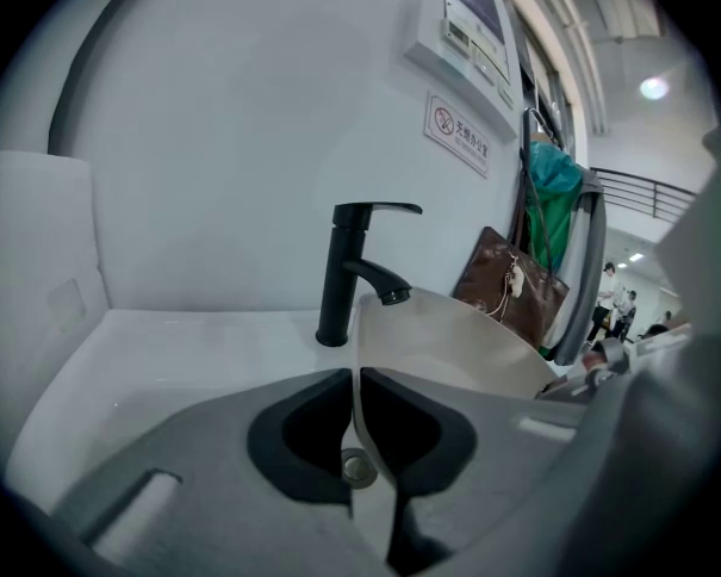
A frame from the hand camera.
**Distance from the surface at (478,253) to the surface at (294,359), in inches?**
20.2 in

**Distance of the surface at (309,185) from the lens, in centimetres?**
24.0 cm

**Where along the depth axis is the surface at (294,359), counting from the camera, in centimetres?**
20.1 cm

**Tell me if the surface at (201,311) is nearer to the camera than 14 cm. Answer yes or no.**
no

